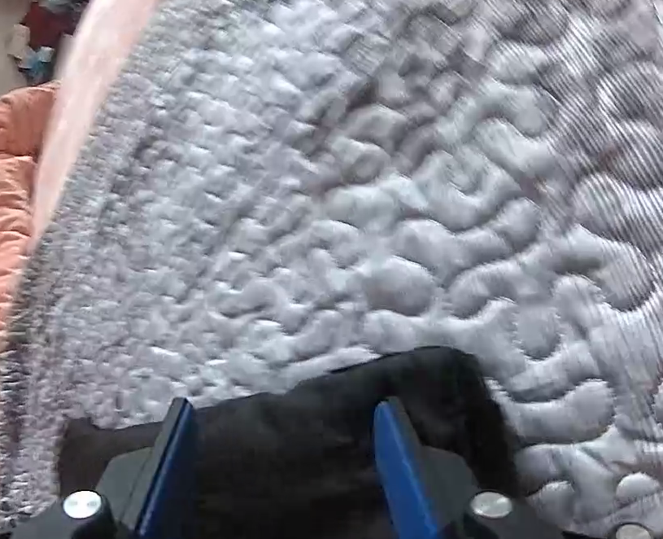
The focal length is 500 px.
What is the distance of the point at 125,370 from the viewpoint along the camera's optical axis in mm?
385

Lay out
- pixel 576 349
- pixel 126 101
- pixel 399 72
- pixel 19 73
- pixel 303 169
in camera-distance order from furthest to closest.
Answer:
pixel 19 73 > pixel 126 101 > pixel 303 169 > pixel 399 72 > pixel 576 349

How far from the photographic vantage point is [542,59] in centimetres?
15.1

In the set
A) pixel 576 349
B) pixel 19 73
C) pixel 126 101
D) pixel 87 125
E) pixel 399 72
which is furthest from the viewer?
pixel 19 73

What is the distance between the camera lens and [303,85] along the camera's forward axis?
254 millimetres

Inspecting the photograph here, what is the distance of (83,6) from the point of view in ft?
7.046

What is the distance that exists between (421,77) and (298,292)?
0.111 m

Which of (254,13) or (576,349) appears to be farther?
(254,13)

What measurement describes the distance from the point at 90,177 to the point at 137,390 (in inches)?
15.28

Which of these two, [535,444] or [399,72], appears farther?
[399,72]

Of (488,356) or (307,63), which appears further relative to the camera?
(307,63)

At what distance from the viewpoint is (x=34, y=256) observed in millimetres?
819

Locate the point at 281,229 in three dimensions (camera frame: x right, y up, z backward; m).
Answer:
(-0.025, 0.020, -0.248)

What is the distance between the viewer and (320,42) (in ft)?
0.816

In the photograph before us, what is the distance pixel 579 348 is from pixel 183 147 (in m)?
0.316

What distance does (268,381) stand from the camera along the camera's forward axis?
0.238 metres

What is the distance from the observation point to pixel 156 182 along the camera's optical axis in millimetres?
395

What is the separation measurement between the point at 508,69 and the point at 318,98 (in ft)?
0.354

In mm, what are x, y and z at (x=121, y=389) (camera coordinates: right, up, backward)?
(-178, -102, -390)

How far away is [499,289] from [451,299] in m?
0.019

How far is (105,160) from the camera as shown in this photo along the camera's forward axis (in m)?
0.584

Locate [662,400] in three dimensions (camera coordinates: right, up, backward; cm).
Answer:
(9.3, -3.5, -11.4)
